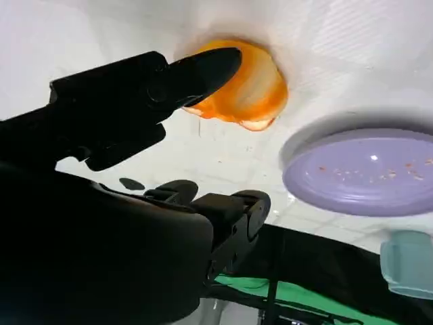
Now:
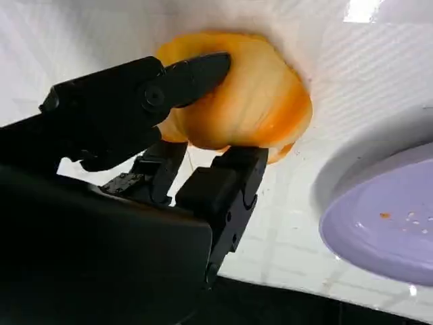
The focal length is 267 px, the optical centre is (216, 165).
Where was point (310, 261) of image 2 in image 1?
[271, 199]
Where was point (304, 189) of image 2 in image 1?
[275, 150]
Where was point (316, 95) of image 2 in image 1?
[292, 98]
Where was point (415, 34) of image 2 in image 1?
[345, 77]
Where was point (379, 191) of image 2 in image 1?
[320, 155]
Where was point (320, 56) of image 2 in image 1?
[297, 79]
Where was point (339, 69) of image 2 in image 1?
[307, 87]
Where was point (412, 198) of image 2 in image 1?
[337, 159]
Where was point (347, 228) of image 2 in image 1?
[299, 176]
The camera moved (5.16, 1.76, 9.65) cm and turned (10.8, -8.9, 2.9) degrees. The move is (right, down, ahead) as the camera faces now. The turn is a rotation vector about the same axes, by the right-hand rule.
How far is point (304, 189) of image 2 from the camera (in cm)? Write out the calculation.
In image 1: (275, 150)
Lens distortion: small
With the camera's turn undone = (275, 150) rotated by (-10.8, 8.9, -2.9) degrees = (321, 197)
Parallax in x = 321 - 304 = 17 px
Pixels from centre = 321 - 216 = 105 px
Depth = (focal length · move right - pixels from centre · move ahead) / parallax = (267 · 5.16 - 105 · 9.65) / 17 = (1377.72 - 1013.25) / 17 = 364.47 / 17 = 21.4 cm
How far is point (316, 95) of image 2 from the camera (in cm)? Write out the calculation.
In image 1: (292, 98)
Lens distortion: small
With the camera's turn undone = (292, 98) rotated by (-10.8, 8.9, -2.9) degrees = (334, 143)
Parallax in y = 143 - 95 = 48 px
Pixels from centre = 143 - 165 = -22 px
Depth = (focal length · move down - pixels from centre · move ahead) / parallax = (267 · 1.76 - (-22) · 9.65) / 48 = (469.92 - (-212.3)) / 48 = 682.22 / 48 = 14.2 cm
